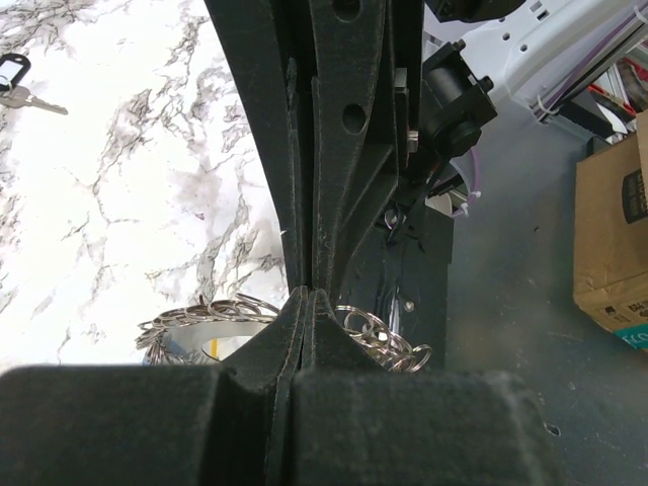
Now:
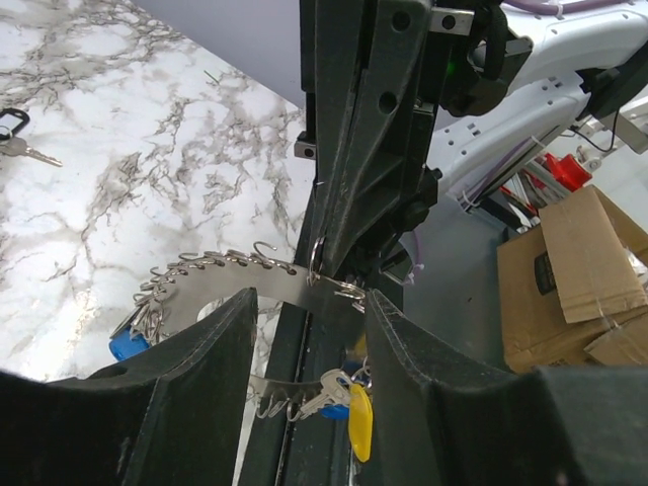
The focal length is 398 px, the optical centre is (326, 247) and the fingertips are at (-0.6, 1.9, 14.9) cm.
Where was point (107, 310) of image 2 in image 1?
[124, 266]
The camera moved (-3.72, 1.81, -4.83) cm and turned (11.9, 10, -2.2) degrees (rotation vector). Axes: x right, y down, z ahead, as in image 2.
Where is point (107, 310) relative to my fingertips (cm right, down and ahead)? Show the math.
Same point in image 1: (124, 266)
Lens distortion: small
Without the rotation = (124, 266) rotated by (-11.9, -10, 2.2) degrees = (16, 348)
Shift in x = 16 - 107 = -91 px
Pixels from centre = 16 - 326 = -310 px
Depth = (focal length * move right - pixels from centre * move ahead) / shift = (398 * (-3.72) - (-310) * (-4.83)) / (-91) = (-1480.56 - 1497.3) / (-91) = -2977.86 / (-91) = 32.7 cm
Right of the camera ≈ -18.2 cm
Down from the camera ≈ 5.2 cm
Offset = (right, down, depth) - fingertips = (-18.2, 5.2, 32.7) - (-0.6, 1.9, 14.9) = (-17.6, 3.3, 17.8) cm
Between the fingers? no
